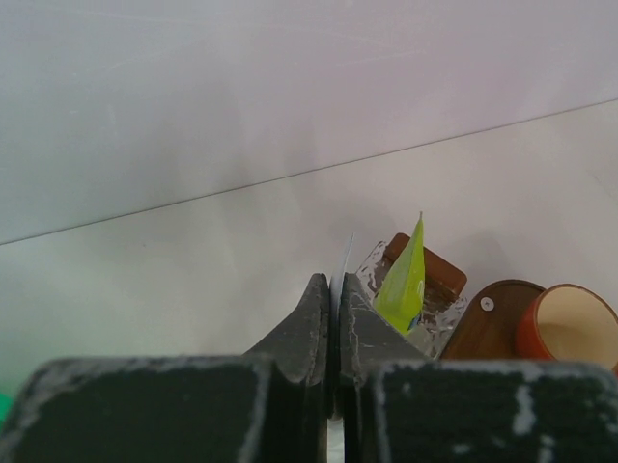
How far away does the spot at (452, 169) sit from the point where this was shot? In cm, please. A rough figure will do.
42 centimetres.
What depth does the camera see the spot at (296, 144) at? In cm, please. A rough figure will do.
36 centimetres.
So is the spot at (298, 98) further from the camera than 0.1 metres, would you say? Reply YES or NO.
YES.
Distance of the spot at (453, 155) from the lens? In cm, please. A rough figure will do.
43 centimetres.
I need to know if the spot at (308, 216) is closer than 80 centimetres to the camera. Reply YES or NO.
YES.
